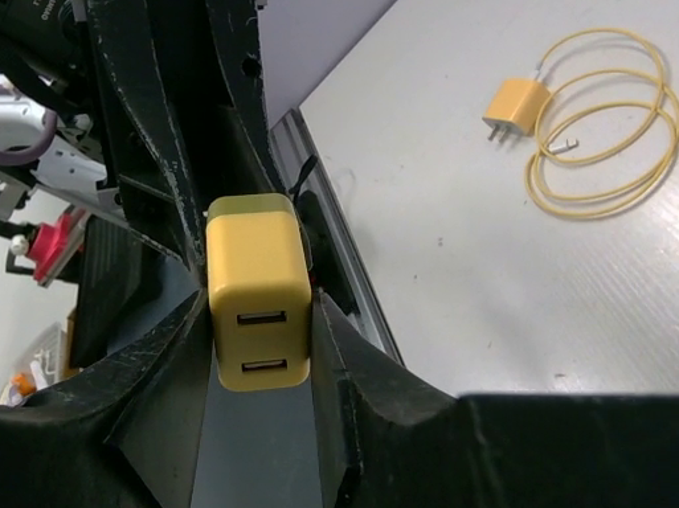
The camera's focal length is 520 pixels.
**In the picture, would the yellow adapter at (x=261, y=293) be moved right or left to get to the yellow plug at (x=520, y=99)? Return JSON.**
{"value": "right"}

**Toward the yellow adapter at (x=261, y=293): does the yellow plug at (x=520, y=99) go closer to the camera or farther from the camera? Return JSON.**
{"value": "closer"}

**In this photo, which way must the yellow adapter at (x=261, y=293) travel vertically to reach the yellow plug at (x=520, y=99): up or down? Return JSON.**
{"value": "up"}

**With the gripper fingers opening to 10 mm, is the yellow adapter at (x=261, y=293) too wide to fit between them? Return JSON.**
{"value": true}

**is a 72 mm opening between the fingers too small for the yellow plug at (x=520, y=99)? Return JSON.**
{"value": false}

